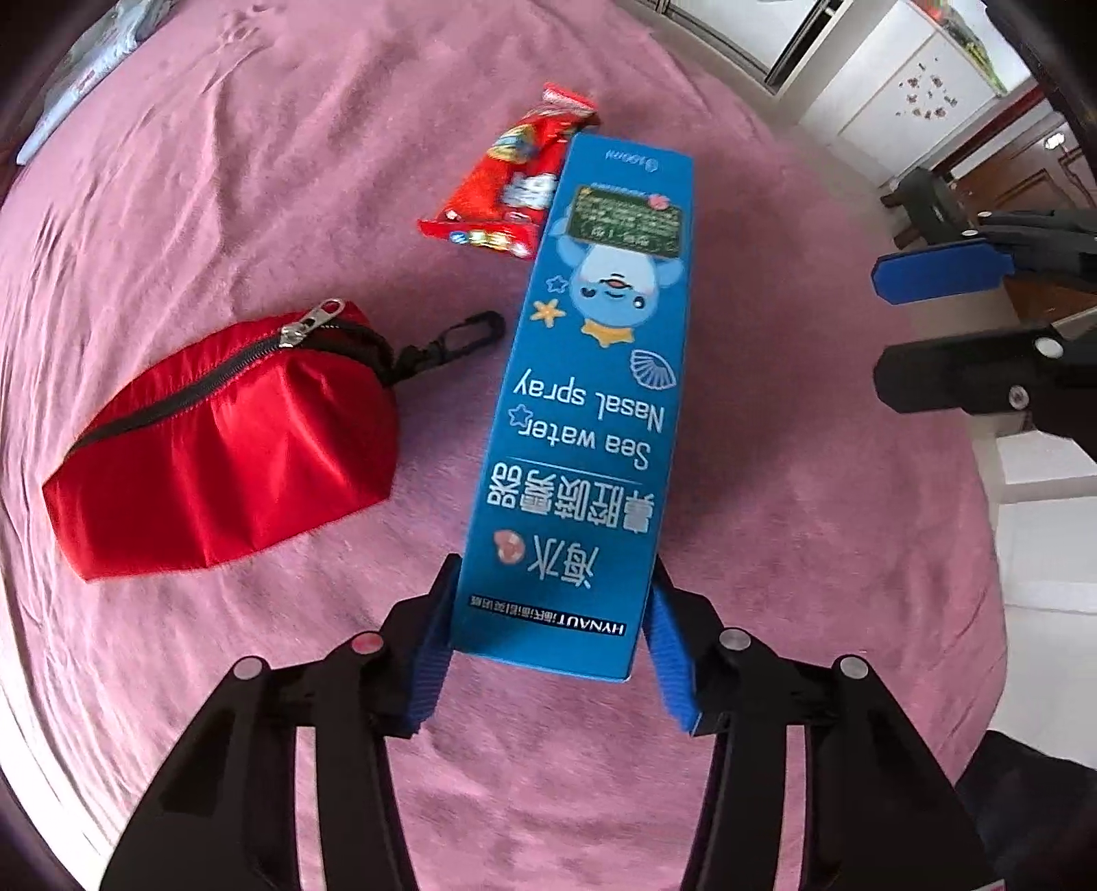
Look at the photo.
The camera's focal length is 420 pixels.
What's the camera depth reading for the blue nasal spray box @ column 590, row 384? Round it. Spell it out. Answer: ten centimetres
Find the true width of the blue nasal spray box @ column 590, row 384. Round it. Spell it out. Answer: four centimetres
How far apart are the red snack wrapper @ column 511, row 182 and the red zip pouch @ column 220, row 446 in real space, point to point? Round it. Spell it out. Answer: fifteen centimetres
From where the camera stands, is the red snack wrapper @ column 511, row 182 or the red zip pouch @ column 220, row 446 closer? Answer: the red zip pouch
